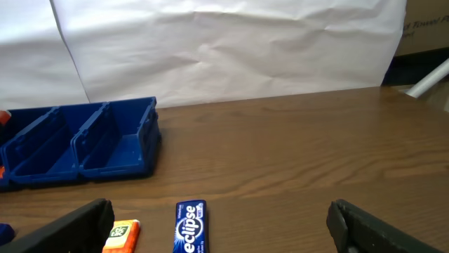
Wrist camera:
Q: how much to move the arm left or right and up or down so it lines up with the blue pack
A: left: 38 mm, down: 150 mm
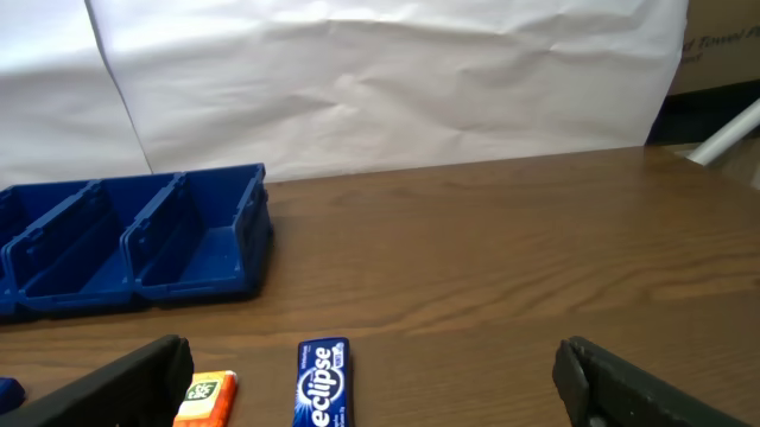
Q: how much to move the arm left or right and up or down so it lines up with the blue pack
A: left: 39 mm, down: 150 mm
